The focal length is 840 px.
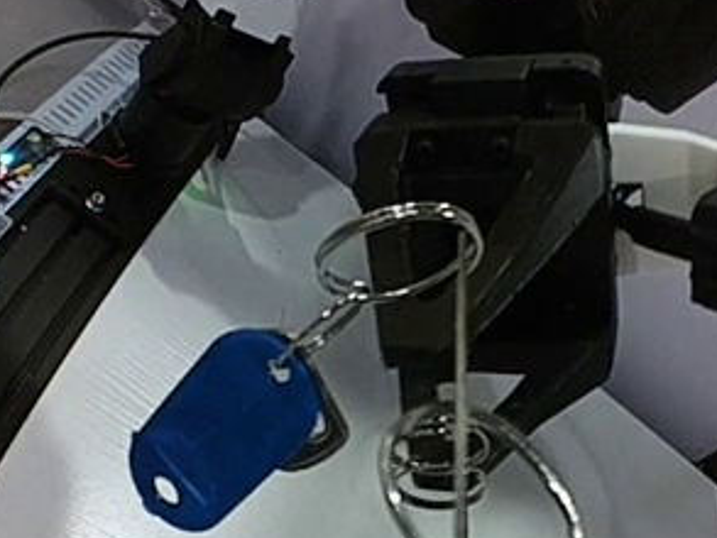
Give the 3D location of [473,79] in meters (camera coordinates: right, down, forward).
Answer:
(0.031, -0.052, 0.225)

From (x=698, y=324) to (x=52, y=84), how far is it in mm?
702

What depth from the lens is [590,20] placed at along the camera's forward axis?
27.6cm

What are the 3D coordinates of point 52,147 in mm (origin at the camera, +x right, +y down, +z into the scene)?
(-226, -92, 590)

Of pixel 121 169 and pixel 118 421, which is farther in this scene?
pixel 121 169

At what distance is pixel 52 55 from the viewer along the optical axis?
2.154 ft

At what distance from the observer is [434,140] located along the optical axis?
22.0cm

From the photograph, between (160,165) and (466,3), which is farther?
(160,165)

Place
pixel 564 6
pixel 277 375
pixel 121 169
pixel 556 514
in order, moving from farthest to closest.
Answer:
pixel 556 514 → pixel 121 169 → pixel 564 6 → pixel 277 375

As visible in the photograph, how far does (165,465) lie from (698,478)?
3.061 feet

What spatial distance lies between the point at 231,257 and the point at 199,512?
524mm

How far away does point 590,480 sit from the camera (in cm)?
77.5

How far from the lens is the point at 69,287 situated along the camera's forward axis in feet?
1.749

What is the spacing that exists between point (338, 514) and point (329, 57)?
0.425 metres

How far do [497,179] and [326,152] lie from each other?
63.2 centimetres

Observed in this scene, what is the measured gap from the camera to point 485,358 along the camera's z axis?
9.22 inches

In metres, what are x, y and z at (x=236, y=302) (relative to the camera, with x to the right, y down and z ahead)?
(-0.092, 0.024, 0.626)

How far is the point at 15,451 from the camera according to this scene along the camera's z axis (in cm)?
43.6

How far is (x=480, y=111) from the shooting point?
8.87 inches

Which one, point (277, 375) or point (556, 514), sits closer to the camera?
point (277, 375)

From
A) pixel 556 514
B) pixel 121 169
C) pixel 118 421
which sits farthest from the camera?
pixel 556 514

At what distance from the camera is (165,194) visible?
0.635 metres

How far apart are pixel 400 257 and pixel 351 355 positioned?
1.522ft
